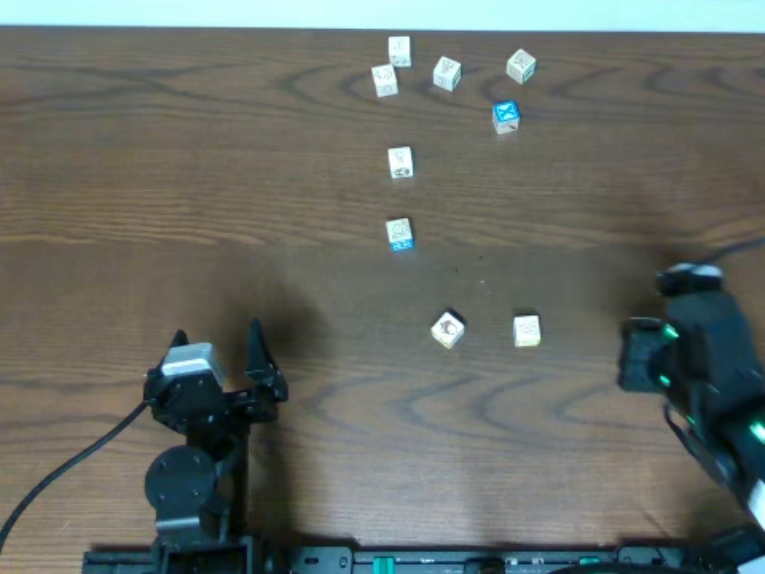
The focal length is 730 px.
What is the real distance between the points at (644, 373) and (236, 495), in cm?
40.3
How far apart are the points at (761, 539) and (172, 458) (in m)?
0.544
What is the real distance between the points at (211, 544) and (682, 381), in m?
0.436
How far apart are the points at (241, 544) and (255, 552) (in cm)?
2.2
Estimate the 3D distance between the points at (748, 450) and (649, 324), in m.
0.200
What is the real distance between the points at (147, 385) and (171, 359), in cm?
3.4
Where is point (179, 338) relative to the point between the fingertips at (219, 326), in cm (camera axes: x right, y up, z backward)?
-3.6, -1.2, 1.5
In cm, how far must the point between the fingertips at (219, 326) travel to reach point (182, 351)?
4.5
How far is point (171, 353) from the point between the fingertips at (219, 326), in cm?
5.5
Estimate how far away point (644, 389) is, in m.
0.721
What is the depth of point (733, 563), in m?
0.679
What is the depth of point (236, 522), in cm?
65.8
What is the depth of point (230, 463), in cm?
67.2
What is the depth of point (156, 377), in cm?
70.2
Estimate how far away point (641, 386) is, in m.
0.719
